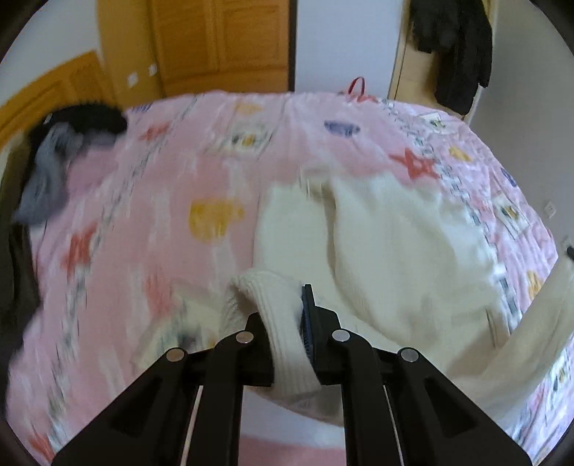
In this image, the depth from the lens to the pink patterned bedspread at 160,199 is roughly 46 cm.
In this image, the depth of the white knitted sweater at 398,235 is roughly 39 cm.
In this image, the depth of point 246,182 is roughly 49 cm.
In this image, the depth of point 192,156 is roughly 56 cm.
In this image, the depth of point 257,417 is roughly 22 cm.
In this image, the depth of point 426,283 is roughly 33 cm.
